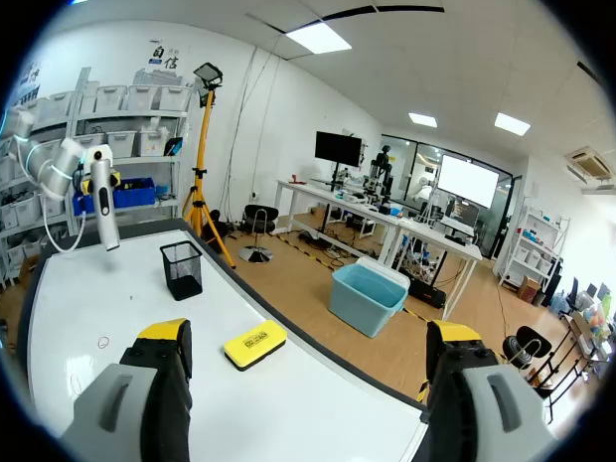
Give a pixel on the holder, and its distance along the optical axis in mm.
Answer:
(182, 269), 363 mm

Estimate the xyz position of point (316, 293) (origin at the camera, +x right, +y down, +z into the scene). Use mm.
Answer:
(73, 545, 1771)

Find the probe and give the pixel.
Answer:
(105, 204)

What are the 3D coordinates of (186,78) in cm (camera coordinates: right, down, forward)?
(-135.2, -169.2, 156.6)

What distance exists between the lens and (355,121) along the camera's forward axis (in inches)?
170.83

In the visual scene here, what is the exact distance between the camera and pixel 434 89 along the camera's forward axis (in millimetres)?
2289

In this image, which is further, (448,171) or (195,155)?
(195,155)

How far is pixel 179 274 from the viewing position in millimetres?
362

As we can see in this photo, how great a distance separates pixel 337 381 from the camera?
0.901 ft

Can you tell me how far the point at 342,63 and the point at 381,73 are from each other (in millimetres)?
623

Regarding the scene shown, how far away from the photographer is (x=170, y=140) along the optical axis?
1572 millimetres

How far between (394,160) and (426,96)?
2.691m

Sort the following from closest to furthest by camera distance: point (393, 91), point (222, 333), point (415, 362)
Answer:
point (222, 333), point (415, 362), point (393, 91)

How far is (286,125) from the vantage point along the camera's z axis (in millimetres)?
3022

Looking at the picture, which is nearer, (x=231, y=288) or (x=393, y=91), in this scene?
(x=231, y=288)

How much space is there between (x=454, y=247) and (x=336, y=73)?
3.278 metres

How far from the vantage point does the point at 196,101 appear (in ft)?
6.077

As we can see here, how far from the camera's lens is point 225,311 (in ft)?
1.247

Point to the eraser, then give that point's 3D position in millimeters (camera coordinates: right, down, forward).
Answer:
[255, 344], at (-84, 182, 294)

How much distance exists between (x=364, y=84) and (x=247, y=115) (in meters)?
2.228
